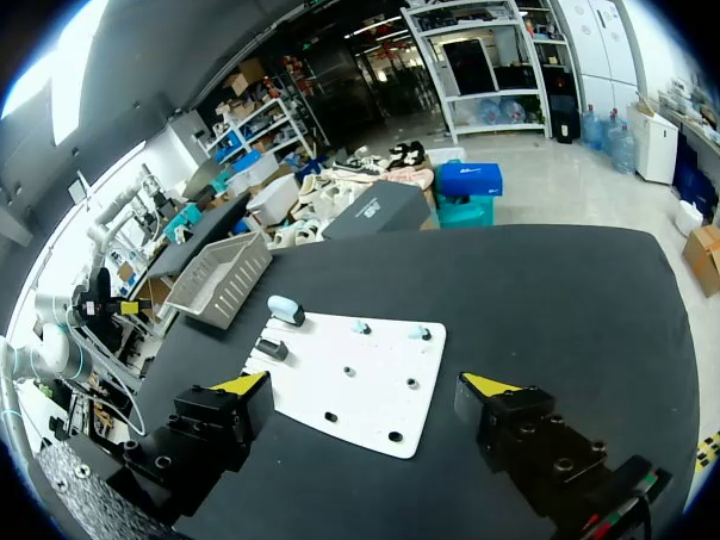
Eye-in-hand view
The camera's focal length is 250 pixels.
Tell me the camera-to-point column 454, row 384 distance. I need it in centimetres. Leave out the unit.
23
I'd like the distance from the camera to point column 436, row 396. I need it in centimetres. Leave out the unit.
23
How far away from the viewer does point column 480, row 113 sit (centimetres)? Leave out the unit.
230
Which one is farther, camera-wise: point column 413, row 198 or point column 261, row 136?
point column 261, row 136
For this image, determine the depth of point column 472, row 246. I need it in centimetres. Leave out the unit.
35
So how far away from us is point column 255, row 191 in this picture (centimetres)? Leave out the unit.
256
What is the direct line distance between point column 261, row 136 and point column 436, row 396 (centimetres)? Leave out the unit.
430
